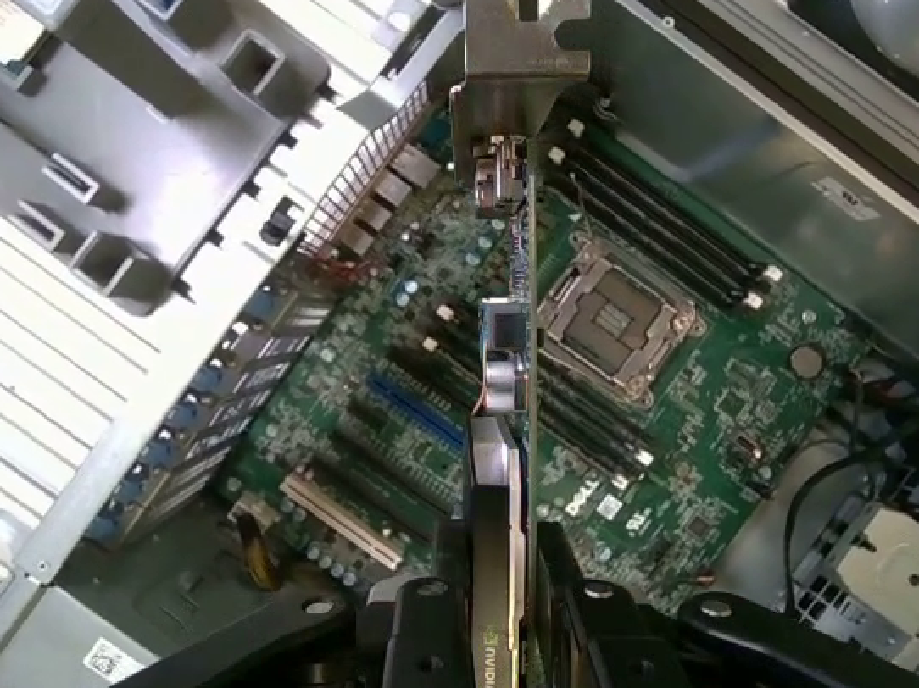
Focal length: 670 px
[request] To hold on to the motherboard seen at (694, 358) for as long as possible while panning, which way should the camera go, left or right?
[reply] right
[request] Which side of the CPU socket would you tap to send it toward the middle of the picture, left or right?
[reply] right
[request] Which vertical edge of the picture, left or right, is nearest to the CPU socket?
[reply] right
